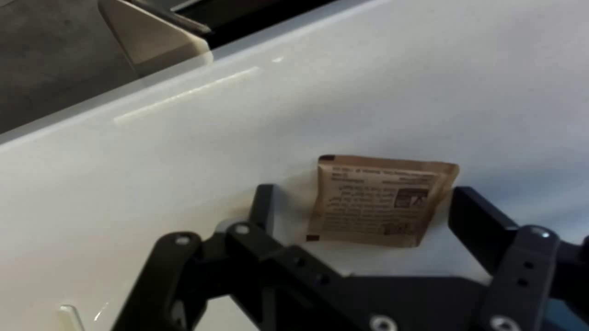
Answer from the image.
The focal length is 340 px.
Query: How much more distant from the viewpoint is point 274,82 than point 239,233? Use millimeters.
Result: 22
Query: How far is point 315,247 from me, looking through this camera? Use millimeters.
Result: 175
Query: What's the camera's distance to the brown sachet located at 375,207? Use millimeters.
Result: 153
